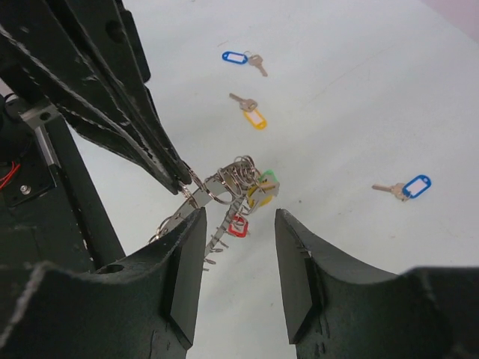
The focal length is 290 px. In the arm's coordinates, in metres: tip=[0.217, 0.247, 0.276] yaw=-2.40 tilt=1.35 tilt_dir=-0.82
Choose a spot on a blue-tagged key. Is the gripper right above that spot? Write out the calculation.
Blue-tagged key: at (415, 187)
Where the gripper would land: (250, 281)
Offset right in the picture ≈ 0.240 m
Offset up in the picture ≈ 0.127 m
Picture right, in the arm's axes = (cos(yaw), sin(yaw)) = (cos(-2.40), sin(-2.40)) = (-0.737, -0.675)
Picture up, in the arm's axes = (-sin(yaw), cos(yaw)) = (0.675, -0.737)
Move = offset right × picture right + offset up × picture up = 0.240 × (-0.737, -0.675) + 0.127 × (0.675, -0.737) = (-0.091, -0.256) m
New position = tip + move = (0.217, 0.247) + (-0.091, -0.256) = (0.126, -0.009) m
Distance to move = √((-0.091)² + (-0.256)²) = 0.272 m
Lined up (within 0.02 m)? 0.272 ≥ 0.02, so no
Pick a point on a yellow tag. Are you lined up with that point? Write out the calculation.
Yellow tag: at (255, 117)
Where the gripper would land: (250, 281)
Offset right in the picture ≈ 0.011 m
Offset up in the picture ≈ 0.255 m
Picture right, in the arm's axes = (cos(yaw), sin(yaw)) = (cos(-2.40), sin(-2.40)) = (-0.737, -0.675)
Picture up, in the arm's axes = (-sin(yaw), cos(yaw)) = (0.675, -0.737)
Move = offset right × picture right + offset up × picture up = 0.011 × (-0.737, -0.675) + 0.255 × (0.675, -0.737) = (0.164, -0.195) m
New position = tip + move = (0.217, 0.247) + (0.164, -0.195) = (0.381, 0.052) m
Distance to move = √(0.164² + (-0.195)²) = 0.255 m
Lined up (within 0.02 m)? 0.255 ≥ 0.02, so no
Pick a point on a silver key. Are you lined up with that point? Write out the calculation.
Silver key: at (248, 105)
Where the gripper would land: (250, 281)
Offset right in the picture ≈ 0.000 m
Offset up in the picture ≈ 0.280 m
Picture right, in the arm's axes = (cos(yaw), sin(yaw)) = (cos(-2.40), sin(-2.40)) = (-0.737, -0.675)
Picture up, in the arm's axes = (-sin(yaw), cos(yaw)) = (0.675, -0.737)
Move = offset right × picture right + offset up × picture up = 0.000 × (-0.737, -0.675) + 0.280 × (0.675, -0.737) = (0.189, -0.206) m
New position = tip + move = (0.217, 0.247) + (0.189, -0.206) = (0.406, 0.041) m
Distance to move = √(0.189² + (-0.206)²) = 0.280 m
Lined up (within 0.02 m)? 0.280 ≥ 0.02, so no
